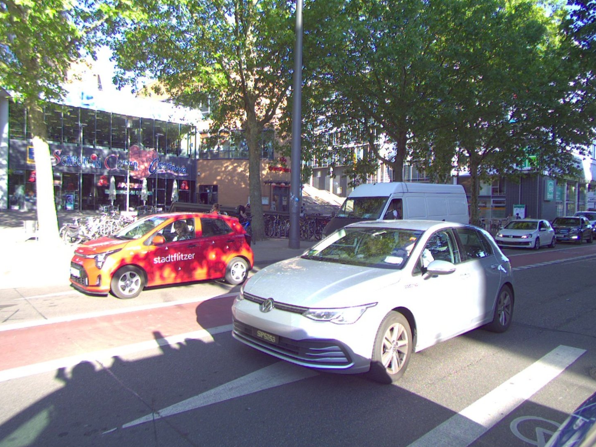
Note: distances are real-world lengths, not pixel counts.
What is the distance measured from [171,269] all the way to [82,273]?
1.54 m

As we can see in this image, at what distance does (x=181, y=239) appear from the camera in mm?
7667

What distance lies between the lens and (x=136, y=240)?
704 centimetres

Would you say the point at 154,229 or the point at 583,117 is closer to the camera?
the point at 154,229

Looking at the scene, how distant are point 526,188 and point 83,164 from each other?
53478mm

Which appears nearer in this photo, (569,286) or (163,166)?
(569,286)

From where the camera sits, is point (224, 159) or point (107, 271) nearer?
point (107, 271)

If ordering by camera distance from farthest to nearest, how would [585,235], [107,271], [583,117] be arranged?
[583,117], [585,235], [107,271]

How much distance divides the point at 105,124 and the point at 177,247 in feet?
145

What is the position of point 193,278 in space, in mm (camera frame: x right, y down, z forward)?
(-2052, 1030, 7817)

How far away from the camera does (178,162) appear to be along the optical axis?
1727 inches

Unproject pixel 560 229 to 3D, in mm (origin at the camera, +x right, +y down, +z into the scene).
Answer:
(15302, 328, 25796)

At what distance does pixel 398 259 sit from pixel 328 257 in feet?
2.63

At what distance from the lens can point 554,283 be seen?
9.70m

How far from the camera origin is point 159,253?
23.8 feet

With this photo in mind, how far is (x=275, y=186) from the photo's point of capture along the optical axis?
52063 millimetres

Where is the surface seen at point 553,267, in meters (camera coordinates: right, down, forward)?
(7.27, 1.21, 12.59)

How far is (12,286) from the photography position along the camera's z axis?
7.23 metres

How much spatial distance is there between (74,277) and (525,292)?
339 inches

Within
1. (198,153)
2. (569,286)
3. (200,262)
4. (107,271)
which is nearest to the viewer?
(107,271)

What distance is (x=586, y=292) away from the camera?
28.4ft

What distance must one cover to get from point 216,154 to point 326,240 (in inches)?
1626

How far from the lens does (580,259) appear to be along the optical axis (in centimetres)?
1504
